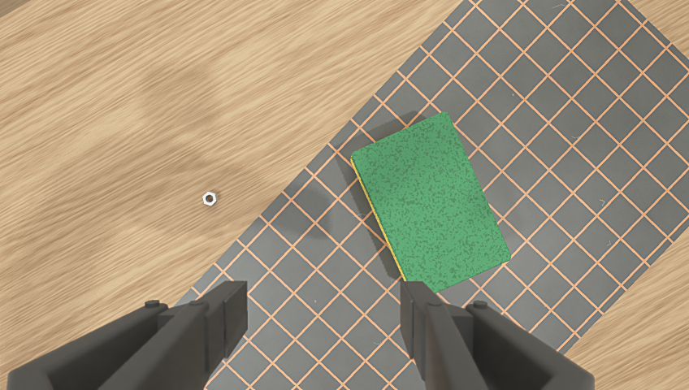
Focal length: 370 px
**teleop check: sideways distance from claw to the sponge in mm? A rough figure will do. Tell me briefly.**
It comes to 66 mm to the right.

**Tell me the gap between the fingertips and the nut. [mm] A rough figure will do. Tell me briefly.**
Looks like 166 mm.

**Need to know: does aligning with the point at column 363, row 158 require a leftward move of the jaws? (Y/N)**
N.

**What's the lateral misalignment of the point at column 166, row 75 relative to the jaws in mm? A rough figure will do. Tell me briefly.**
Probably 132 mm to the left.

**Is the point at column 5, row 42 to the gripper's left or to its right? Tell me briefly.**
Left.

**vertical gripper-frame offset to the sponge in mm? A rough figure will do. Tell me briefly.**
Approximately 39 mm up.

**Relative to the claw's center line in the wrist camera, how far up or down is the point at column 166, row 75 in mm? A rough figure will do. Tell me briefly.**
Nudge it 137 mm up.

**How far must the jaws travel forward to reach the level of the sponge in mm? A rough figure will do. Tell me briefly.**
Roughly 89 mm ahead of the tips.

